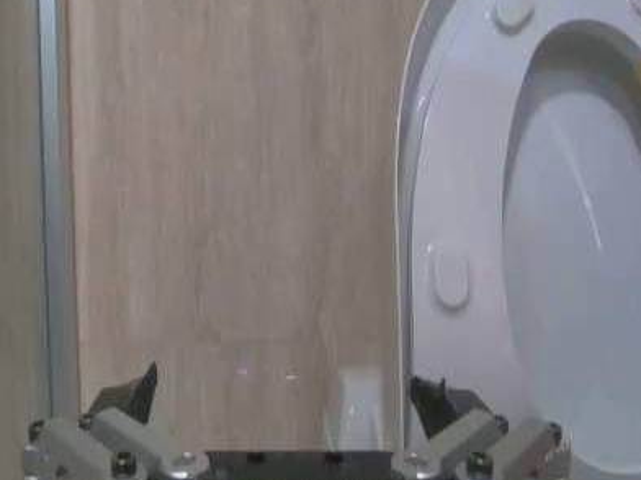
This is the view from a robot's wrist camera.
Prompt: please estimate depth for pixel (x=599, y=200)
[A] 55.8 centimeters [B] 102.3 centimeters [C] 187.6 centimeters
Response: A

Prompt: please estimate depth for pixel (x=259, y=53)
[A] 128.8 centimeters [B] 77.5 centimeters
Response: B

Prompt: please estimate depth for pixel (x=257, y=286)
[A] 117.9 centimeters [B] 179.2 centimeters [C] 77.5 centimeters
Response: C

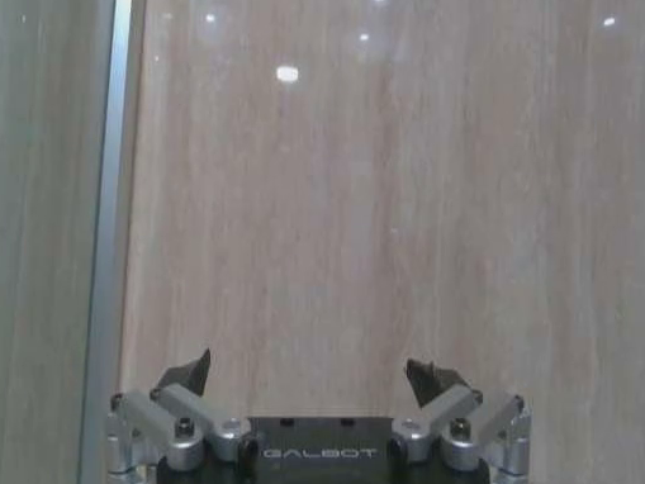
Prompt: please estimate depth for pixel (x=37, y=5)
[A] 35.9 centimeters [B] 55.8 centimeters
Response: B

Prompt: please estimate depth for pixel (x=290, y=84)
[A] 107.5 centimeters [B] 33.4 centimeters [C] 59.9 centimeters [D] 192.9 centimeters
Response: C

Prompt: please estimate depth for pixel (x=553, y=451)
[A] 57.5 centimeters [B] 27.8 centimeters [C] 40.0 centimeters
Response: A

